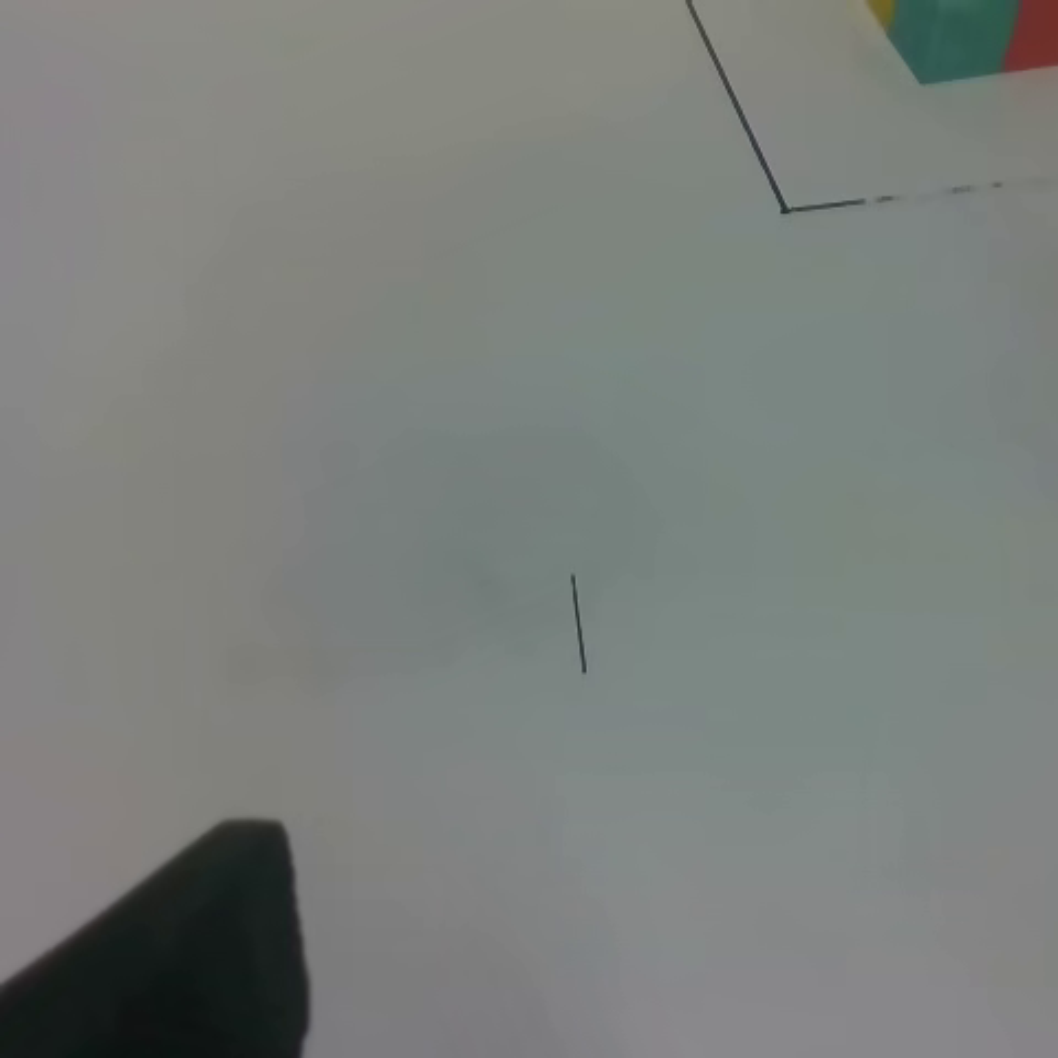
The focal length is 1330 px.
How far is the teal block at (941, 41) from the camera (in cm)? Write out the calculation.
Real size ≈ 5.0 cm
Edge pixels: (893, 41), (1008, 41)
Size in the image = 1008 − 893 = 115 px
Distance = focal length × real size ÷ size in the image = 1330 × 5.0 ÷ 115 = 57.8 cm
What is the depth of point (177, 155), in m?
0.529
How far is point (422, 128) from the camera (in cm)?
55.1
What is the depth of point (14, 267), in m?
0.488
